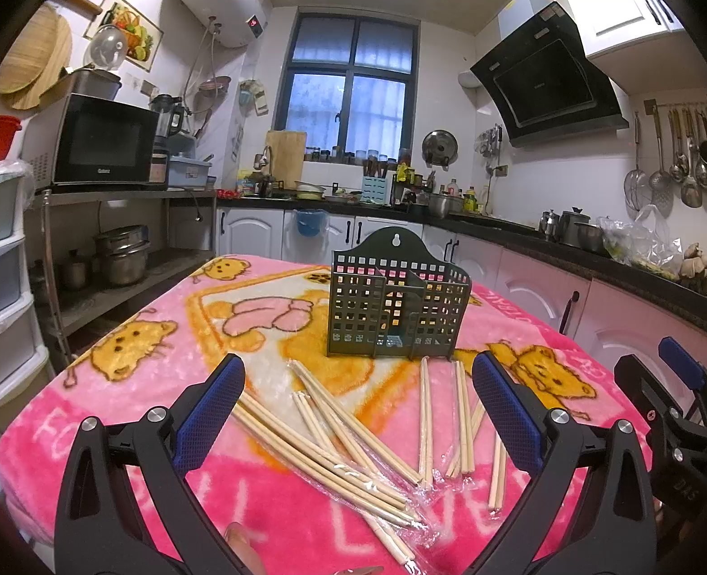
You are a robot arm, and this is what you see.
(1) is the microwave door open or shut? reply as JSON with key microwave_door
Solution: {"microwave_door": "shut"}
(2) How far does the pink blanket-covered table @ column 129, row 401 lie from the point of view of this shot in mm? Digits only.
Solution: 185
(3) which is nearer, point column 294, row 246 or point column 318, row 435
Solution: point column 318, row 435
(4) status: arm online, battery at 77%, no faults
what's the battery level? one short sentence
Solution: The battery is at 77%.
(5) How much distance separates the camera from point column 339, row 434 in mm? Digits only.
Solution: 210
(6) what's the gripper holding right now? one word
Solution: Nothing
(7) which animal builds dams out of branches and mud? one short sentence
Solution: Beavers build dams out of branches and mud.
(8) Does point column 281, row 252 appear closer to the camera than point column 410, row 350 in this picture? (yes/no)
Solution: no
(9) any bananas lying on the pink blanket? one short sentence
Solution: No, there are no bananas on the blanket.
